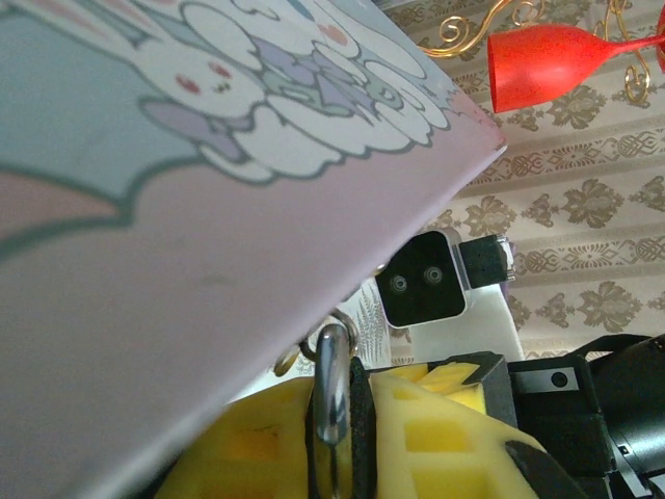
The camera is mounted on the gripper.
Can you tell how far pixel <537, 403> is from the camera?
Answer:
About 16.1 centimeters
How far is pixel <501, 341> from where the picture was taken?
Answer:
About 18.5 centimeters
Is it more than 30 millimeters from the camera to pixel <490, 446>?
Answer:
Yes
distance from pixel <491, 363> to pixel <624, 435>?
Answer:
About 10.8 centimeters
